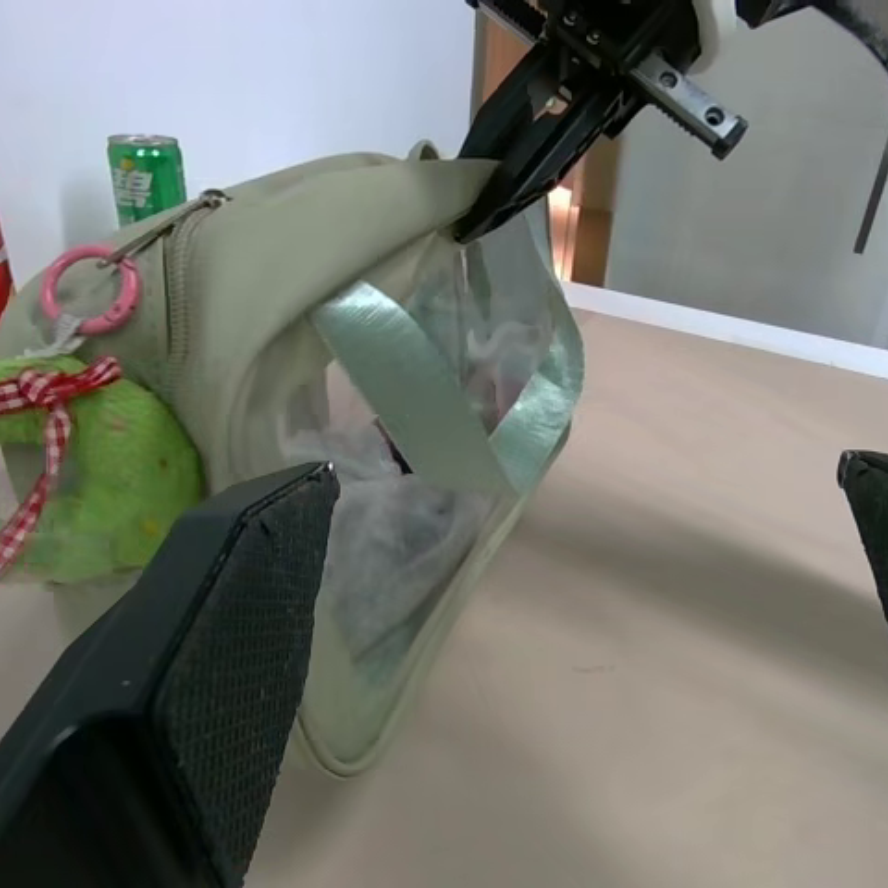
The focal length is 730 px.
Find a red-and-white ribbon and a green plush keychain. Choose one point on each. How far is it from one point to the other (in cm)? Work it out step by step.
Red-and-white ribbon: at (36, 389), depth: about 15.9 cm
Green plush keychain: at (97, 526), depth: about 16.1 cm
Gap in the image plane: about 3.3 cm
Depth gap = 16.1 - 15.9 = 0.2 cm
Distance = sqrt(gap in the image plane^2 + depth gap^2) = sqrt(3.3^2 + 0.2^2) = 3.3 cm
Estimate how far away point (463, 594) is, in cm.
35.2
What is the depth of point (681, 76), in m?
0.23
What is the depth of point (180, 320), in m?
0.18
